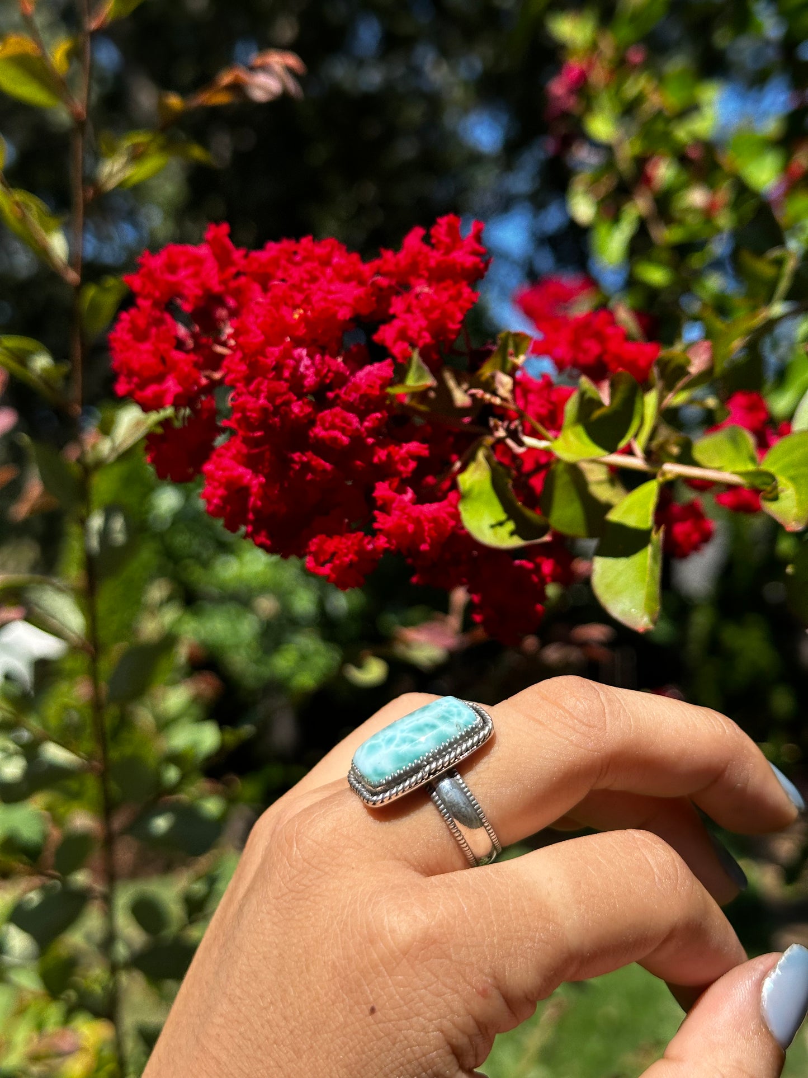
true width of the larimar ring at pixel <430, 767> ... 0.8 inches
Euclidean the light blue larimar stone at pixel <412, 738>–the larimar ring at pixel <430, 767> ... 0.2 inches
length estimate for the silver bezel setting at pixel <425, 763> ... 0.9 inches
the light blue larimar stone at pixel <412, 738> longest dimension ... 0.7 inches
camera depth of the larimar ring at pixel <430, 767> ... 5.8 inches
